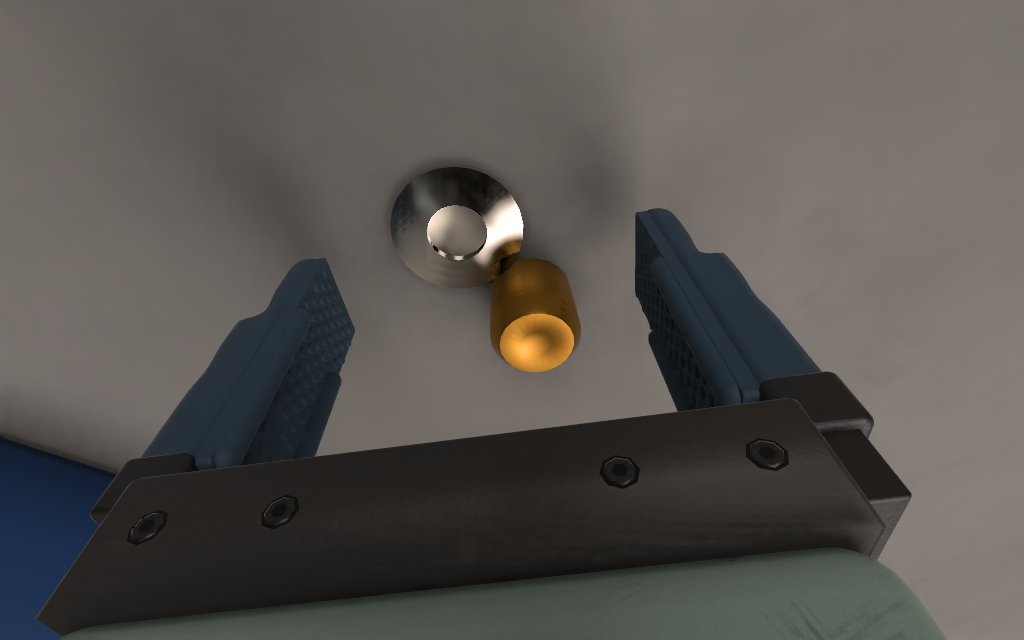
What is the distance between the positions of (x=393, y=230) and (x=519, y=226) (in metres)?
0.042

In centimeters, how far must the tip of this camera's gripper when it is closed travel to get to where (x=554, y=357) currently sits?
3.6

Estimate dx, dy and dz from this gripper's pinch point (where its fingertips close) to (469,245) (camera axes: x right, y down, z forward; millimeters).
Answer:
(-7, -12, 17)

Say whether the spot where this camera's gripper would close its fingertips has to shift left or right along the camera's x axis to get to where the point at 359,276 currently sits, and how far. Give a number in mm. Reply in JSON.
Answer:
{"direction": "left", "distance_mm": 46}

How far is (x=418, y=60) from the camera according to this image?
0.449 feet

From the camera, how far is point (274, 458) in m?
0.105

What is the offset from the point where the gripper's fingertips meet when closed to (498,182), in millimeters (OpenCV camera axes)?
(4, -29, 2)

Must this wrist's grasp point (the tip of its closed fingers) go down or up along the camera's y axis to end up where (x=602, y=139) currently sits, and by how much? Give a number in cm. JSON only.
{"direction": "up", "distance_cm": 4.1}

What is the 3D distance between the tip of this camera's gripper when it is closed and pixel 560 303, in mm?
25

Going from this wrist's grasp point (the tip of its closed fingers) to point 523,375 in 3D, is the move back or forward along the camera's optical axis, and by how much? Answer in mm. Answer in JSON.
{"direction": "forward", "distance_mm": 54}

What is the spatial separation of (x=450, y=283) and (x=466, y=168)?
0.137ft

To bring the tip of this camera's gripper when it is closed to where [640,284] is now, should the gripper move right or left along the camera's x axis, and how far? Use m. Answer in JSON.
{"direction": "right", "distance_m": 0.046}

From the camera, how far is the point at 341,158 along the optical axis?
0.152 meters

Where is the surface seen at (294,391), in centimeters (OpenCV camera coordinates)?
(-5.2, 1.7, 11.8)

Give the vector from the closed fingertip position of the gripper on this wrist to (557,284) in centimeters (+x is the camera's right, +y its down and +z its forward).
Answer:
(2.3, 0.2, 1.2)

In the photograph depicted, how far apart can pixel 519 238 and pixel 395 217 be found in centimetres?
4.1

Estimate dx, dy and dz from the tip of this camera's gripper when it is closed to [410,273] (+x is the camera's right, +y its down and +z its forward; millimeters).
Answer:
(-28, -3, 23)

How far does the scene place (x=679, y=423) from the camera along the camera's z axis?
6.5 centimetres

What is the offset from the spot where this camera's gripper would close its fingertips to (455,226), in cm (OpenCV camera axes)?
(-1.1, -1.8, 1.3)

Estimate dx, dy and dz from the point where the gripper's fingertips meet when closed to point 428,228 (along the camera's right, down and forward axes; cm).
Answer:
(-2.0, -1.7, 1.3)
